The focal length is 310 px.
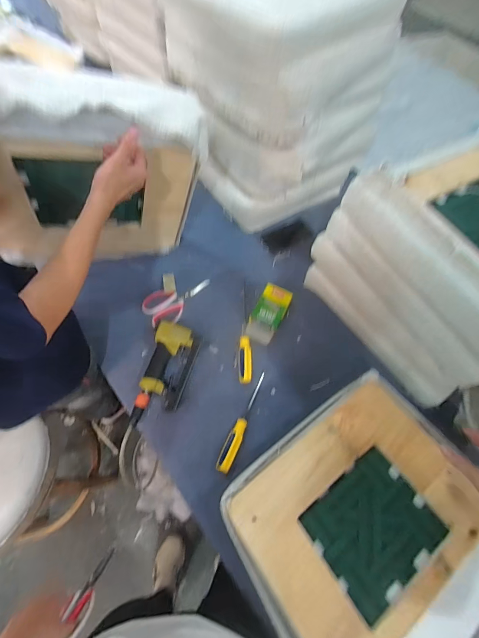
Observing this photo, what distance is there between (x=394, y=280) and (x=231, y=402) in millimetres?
463

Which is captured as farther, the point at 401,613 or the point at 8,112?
the point at 401,613

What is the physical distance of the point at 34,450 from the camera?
2.460 ft

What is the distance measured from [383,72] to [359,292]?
64.2cm

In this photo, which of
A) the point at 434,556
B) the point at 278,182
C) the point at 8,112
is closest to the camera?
the point at 8,112

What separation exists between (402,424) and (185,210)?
756 millimetres

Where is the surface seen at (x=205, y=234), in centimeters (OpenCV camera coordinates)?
(-10.6, -26.4, 95.3)

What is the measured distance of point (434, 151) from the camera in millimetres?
786

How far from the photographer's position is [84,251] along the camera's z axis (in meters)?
0.508

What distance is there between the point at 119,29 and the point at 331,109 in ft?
2.951

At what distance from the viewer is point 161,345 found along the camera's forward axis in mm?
782

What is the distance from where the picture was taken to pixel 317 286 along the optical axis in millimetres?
878

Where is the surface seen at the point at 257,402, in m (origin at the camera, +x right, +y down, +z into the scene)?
(0.043, 0.207, 0.756)

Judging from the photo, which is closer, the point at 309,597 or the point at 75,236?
the point at 75,236

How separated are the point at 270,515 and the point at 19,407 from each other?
0.534m

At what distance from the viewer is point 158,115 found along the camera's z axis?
542mm

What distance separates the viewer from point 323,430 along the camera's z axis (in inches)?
25.66

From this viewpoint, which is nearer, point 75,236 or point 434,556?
point 75,236

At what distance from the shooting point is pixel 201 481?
2.208ft

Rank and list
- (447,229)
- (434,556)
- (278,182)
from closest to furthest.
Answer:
(447,229)
(434,556)
(278,182)

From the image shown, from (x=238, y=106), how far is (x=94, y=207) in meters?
0.478

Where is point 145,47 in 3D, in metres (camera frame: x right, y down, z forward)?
(-0.320, -0.931, 1.048)

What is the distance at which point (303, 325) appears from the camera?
0.843 meters
